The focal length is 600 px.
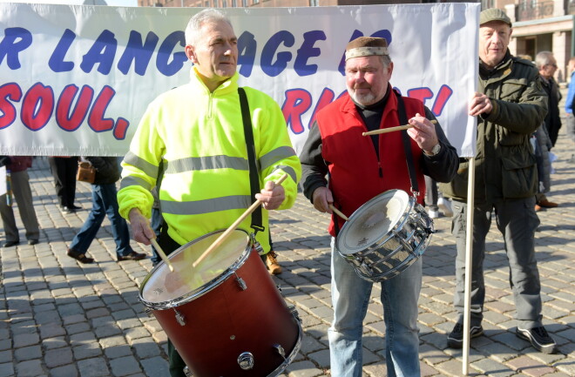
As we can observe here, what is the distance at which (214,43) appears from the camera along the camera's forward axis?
2840mm

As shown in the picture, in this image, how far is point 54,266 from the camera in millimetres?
6496

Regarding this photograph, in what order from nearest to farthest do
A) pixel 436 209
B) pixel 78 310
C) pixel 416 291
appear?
1. pixel 416 291
2. pixel 78 310
3. pixel 436 209

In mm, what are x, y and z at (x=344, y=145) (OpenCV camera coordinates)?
(293, -219, 3059)

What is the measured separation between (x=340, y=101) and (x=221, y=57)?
705 millimetres

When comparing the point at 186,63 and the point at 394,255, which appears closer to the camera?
the point at 394,255

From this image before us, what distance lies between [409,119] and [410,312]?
1.00 m

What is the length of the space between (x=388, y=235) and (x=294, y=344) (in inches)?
26.1

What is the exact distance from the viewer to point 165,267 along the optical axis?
276 cm

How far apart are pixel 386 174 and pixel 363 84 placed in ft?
1.54

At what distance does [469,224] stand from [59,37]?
298 cm

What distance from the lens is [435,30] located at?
388 centimetres

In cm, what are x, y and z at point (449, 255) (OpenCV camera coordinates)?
(171, 71, 627)

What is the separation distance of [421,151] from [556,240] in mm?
4292

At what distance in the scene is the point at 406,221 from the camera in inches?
106

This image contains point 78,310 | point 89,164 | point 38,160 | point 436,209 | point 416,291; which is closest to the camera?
point 416,291

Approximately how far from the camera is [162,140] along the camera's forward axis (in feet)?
9.76

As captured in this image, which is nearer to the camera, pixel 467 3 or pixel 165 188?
pixel 165 188

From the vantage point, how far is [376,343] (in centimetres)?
416

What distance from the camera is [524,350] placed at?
12.9ft

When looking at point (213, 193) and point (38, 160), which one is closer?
point (213, 193)

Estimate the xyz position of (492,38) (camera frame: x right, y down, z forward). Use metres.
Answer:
(1.28, -0.93, 3.71)

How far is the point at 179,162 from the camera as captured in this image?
9.50 ft
